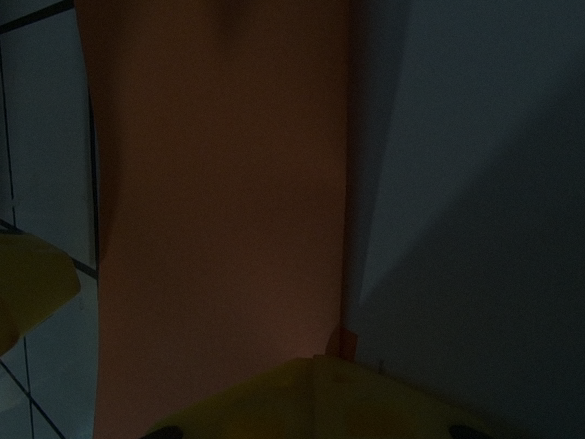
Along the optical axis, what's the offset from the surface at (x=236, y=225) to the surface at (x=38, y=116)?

Approx. 8.5 centimetres

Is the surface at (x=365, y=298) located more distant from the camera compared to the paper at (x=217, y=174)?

No

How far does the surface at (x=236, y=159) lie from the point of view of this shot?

Approx. 10.2 centimetres

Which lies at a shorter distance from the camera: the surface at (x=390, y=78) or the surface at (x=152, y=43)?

The surface at (x=390, y=78)

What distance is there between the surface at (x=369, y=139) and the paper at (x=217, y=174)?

Approx. 4.3 centimetres

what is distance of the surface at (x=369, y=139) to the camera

Approx. 8.0 centimetres

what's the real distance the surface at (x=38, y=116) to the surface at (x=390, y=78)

Approx. 17.3 centimetres

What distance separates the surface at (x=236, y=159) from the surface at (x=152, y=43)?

Approx. 4.4 centimetres

